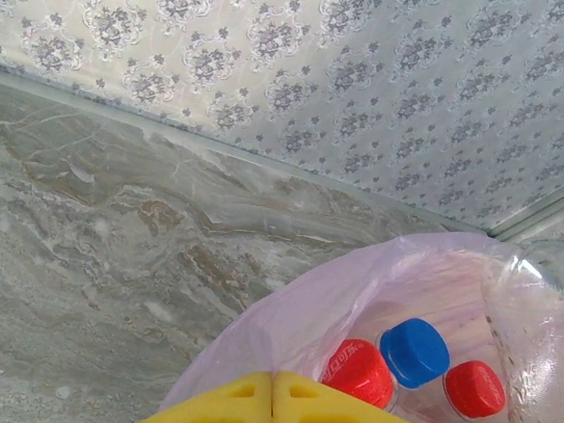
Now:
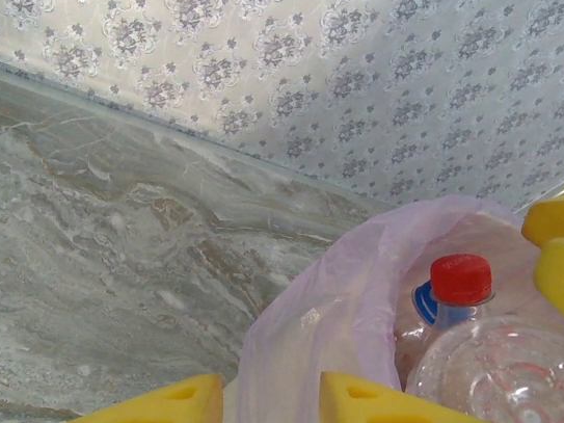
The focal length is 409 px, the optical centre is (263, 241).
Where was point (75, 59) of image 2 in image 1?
[56, 52]
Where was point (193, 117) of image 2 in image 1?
[185, 112]
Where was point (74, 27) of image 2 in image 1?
[52, 17]
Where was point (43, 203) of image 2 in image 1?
[21, 210]
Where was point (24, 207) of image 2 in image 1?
[0, 215]
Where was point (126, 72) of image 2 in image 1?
[111, 64]
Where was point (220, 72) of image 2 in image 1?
[212, 63]
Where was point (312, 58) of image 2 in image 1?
[310, 48]
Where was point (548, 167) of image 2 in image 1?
out of view
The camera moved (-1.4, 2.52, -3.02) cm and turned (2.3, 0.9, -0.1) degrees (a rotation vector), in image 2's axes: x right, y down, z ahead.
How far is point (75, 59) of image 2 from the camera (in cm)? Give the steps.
Match in image 1: (56, 52)
Lens distortion: small
Without the rotation = (56, 52) rotated by (-2.3, -0.9, 0.1) degrees = (52, 70)
Parallax in x = 52 - 75 = -23 px
Pixels from centre = 52 - 263 = -211 px
Depth = (focal length × move right - pixels from centre × move ahead) / parallax = (409 × (-1.4) - (-211) × (-3.02)) / (-23) = (-572.6 - 637.22) / (-23) = -1209.82 / (-23) = 52.6 cm
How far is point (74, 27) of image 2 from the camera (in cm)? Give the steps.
Match in image 1: (52, 17)
Lens distortion: small
Without the rotation = (52, 17) rotated by (-2.3, -0.9, 0.1) degrees = (49, 36)
Parallax in x = 49 - 74 = -25 px
Pixels from centre = 49 - 263 = -214 px
Depth = (focal length × move right - pixels from centre × move ahead) / parallax = (409 × (-1.4) - (-214) × (-3.02)) / (-25) = (-572.6 - 646.28) / (-25) = -1218.88 / (-25) = 48.8 cm
